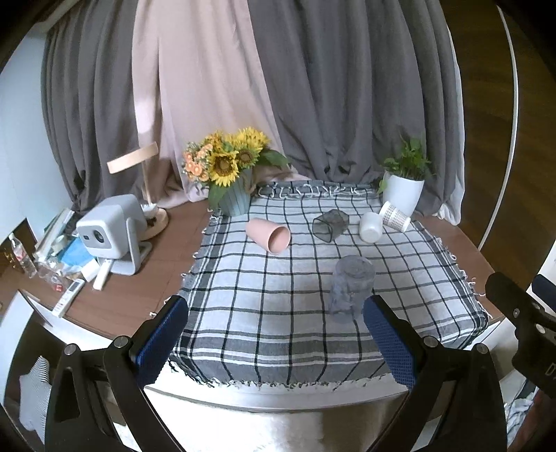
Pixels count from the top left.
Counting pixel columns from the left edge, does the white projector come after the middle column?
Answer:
no
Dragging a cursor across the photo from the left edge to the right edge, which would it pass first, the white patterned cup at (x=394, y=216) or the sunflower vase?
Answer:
the sunflower vase
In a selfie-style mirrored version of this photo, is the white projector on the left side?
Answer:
no
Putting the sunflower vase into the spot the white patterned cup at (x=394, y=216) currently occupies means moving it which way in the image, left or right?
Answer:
right
